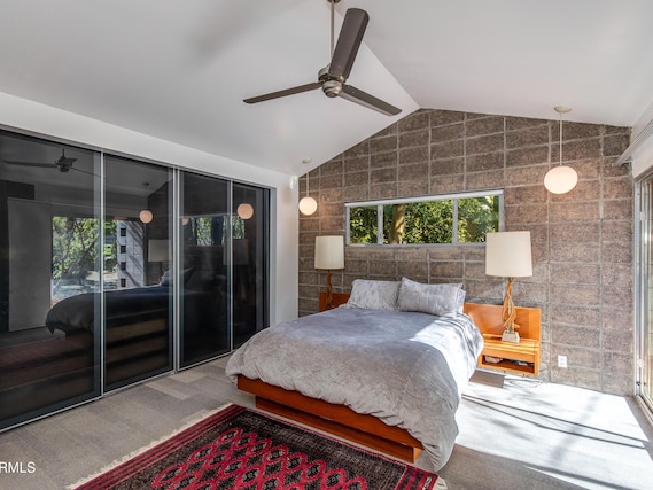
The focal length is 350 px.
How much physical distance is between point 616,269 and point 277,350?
10.7ft

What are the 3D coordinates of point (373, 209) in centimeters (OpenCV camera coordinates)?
(65, -49, 481)

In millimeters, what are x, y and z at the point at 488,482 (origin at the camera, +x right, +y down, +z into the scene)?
(945, 1390, 2050)

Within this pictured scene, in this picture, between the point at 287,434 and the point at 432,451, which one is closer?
the point at 432,451

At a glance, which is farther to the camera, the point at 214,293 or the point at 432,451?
the point at 214,293

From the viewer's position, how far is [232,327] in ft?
14.8

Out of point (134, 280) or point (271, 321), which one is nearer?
point (134, 280)

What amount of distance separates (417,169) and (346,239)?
1355 millimetres

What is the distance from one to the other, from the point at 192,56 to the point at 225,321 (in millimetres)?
3027

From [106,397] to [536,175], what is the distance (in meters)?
4.77

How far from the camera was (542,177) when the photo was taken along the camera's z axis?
3659mm

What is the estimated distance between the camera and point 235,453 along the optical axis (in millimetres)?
2270

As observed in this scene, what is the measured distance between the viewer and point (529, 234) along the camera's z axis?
3.46 meters

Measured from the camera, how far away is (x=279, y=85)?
3.16 m

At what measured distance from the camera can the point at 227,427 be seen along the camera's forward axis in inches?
102

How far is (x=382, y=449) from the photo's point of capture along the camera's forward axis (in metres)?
2.32

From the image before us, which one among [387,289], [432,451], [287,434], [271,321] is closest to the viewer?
[432,451]

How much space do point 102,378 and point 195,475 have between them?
169 cm

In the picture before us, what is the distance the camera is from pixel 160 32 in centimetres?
231

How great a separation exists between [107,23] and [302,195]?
11.4 feet

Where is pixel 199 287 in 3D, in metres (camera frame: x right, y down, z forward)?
(-1.50, 0.50, 4.04)

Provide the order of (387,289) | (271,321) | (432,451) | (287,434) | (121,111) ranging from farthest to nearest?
(271,321), (387,289), (121,111), (287,434), (432,451)

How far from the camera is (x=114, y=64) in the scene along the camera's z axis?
2.47 meters
